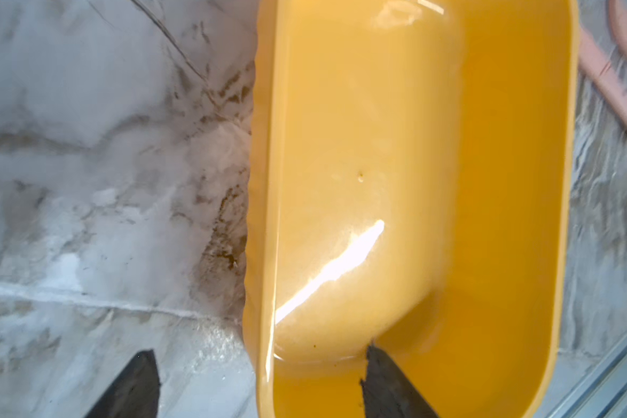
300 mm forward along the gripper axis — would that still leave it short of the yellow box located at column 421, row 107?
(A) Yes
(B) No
(B) No
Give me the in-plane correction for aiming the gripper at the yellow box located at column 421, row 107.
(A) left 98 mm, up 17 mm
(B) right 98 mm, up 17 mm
(B) right 98 mm, up 17 mm
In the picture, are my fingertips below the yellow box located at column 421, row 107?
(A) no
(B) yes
(B) yes
